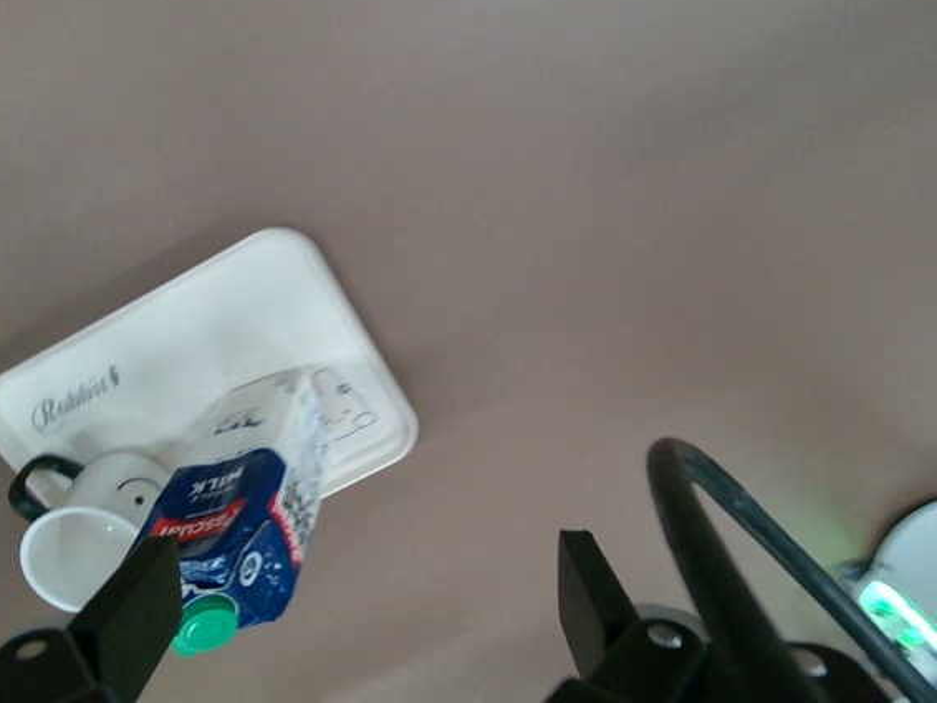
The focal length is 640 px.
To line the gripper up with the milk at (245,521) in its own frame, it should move 7 centimetres to the left and 7 centimetres down.
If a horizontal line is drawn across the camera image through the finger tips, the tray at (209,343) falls above it.
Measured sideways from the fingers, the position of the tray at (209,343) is 14 centimetres to the left.
